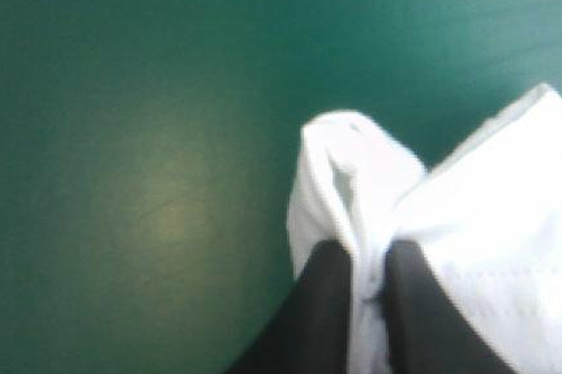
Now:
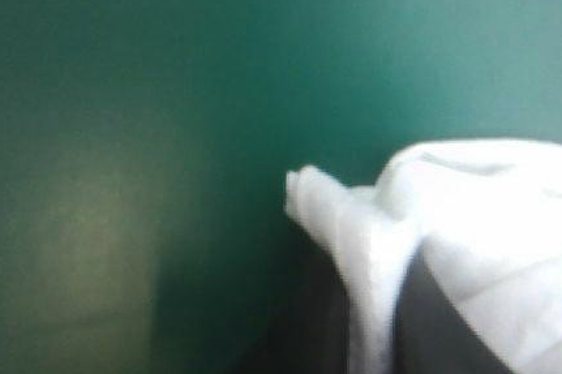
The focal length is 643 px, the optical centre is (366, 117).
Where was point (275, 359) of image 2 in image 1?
on the gripper
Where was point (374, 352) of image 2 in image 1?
moved
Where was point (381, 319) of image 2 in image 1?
moved
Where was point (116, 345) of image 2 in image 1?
[306, 80]
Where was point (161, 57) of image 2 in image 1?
out of view
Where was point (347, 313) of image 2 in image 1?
on the gripper
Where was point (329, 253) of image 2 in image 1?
on the gripper
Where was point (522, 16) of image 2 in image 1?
out of view
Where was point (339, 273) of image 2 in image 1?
on the gripper
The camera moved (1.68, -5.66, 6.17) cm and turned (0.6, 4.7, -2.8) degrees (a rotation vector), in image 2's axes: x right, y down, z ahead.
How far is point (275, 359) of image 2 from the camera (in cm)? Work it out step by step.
Match in image 1: it moves with the camera, so can't triangulate
Depth: about 7.8 cm
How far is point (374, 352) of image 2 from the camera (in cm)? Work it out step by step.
Match in image 1: it moved, so can't triangulate
Depth: about 9.2 cm
